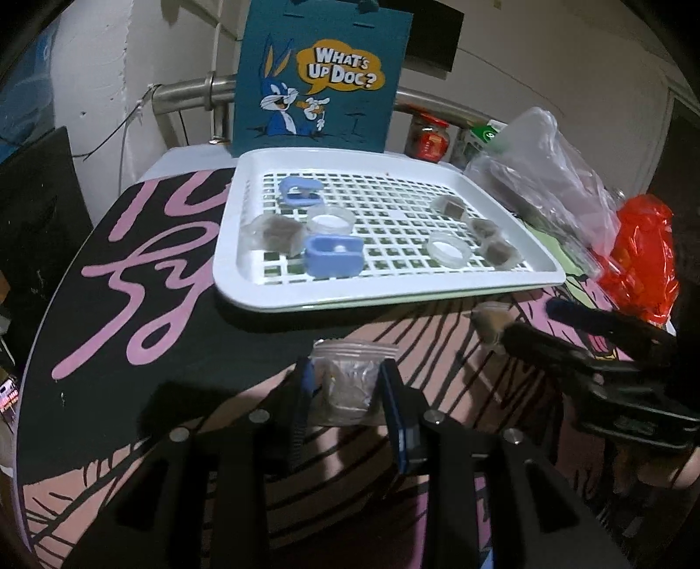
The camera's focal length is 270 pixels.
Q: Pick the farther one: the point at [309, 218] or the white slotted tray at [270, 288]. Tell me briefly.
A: The more distant is the point at [309, 218].
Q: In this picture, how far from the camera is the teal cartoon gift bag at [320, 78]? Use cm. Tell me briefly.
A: 31.8cm or so.
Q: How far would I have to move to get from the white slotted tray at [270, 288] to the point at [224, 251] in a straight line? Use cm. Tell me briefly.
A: roughly 4.3cm
